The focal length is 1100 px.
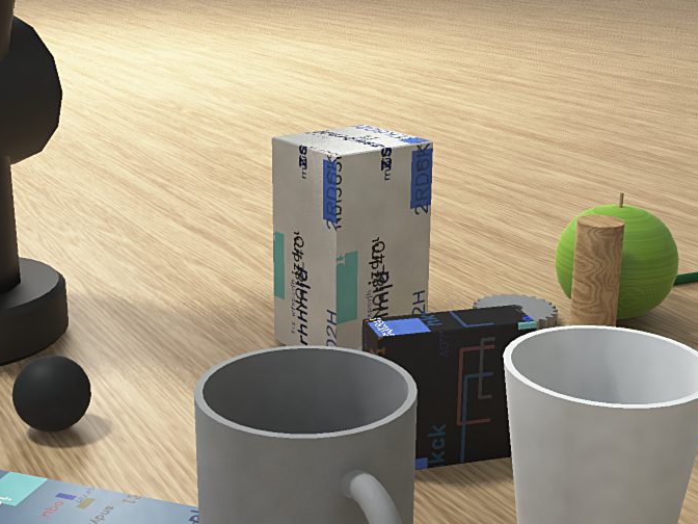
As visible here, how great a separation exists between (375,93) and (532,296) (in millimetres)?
940

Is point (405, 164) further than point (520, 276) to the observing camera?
No

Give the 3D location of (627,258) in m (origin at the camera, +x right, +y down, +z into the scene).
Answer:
(0.179, -0.002, 0.700)

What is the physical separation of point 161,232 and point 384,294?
328mm

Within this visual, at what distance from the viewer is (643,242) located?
703 mm

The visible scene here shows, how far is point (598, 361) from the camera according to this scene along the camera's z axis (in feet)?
1.528

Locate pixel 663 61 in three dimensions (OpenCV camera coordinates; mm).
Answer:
(584, -371, 2029)

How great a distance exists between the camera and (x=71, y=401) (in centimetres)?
56.0

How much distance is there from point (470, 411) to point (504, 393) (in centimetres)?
1.9

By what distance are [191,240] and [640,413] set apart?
0.574 metres

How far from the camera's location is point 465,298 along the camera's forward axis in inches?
30.65

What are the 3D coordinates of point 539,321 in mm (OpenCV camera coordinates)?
(124, 39, 714)

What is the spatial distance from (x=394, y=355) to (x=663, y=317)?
30.0cm

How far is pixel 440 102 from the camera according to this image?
1.574 metres

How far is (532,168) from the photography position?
1173mm

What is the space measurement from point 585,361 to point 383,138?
0.783 feet

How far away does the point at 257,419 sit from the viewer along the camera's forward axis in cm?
43.6

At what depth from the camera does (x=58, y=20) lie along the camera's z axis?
2644mm

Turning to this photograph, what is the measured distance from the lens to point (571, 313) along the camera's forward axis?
694 mm
